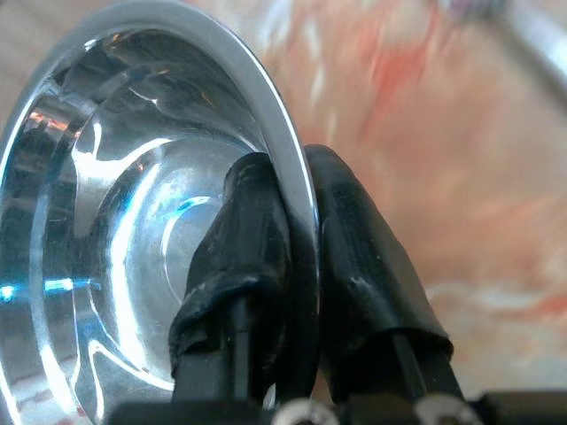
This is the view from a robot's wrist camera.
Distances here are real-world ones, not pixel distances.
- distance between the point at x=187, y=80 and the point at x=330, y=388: 0.10 metres
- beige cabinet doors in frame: no
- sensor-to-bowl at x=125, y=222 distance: 0.15 metres
